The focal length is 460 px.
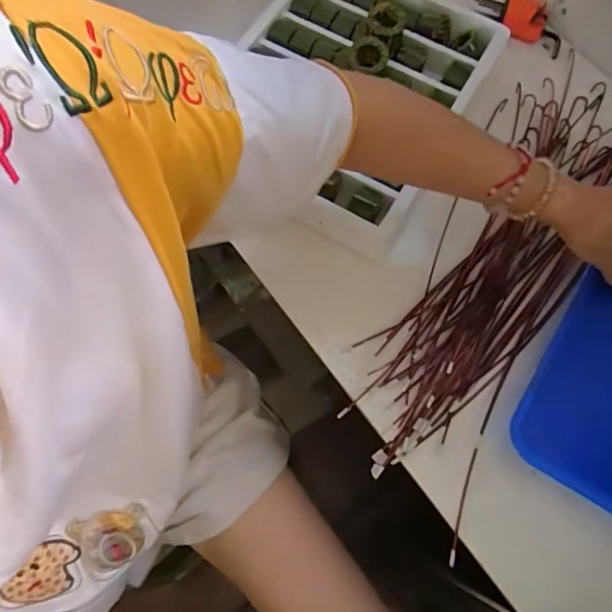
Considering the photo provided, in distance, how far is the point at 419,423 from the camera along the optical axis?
41.3 cm

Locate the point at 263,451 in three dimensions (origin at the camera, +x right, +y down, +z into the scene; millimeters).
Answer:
(-45, 159, 506)

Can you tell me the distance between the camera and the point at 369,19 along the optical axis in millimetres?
492

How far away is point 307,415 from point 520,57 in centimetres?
78.6

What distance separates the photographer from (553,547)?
1.263 ft

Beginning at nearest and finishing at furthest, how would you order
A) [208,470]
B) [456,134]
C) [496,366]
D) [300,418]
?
[456,134], [496,366], [208,470], [300,418]

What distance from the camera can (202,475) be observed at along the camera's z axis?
19.14 inches

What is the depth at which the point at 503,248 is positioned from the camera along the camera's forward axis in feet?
1.576

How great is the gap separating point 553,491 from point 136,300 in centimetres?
37.3

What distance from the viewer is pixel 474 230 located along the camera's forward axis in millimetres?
483

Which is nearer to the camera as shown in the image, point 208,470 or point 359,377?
point 359,377

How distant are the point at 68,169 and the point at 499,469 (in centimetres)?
39.7

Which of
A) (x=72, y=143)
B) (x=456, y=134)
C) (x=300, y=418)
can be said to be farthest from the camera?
(x=300, y=418)

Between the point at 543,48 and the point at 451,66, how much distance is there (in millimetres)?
162

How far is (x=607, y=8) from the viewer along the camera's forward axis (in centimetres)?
54.0

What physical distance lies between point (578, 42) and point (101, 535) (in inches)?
30.28

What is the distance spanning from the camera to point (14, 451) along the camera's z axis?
0.723ft

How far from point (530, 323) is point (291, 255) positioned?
0.251 metres

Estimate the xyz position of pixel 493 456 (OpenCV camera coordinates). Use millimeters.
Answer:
(167, 135, 406)

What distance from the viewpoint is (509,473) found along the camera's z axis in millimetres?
401

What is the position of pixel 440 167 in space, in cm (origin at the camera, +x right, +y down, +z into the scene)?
(10.1, -10.4, 34.3)

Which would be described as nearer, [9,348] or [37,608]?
[9,348]

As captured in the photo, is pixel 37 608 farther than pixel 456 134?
Yes
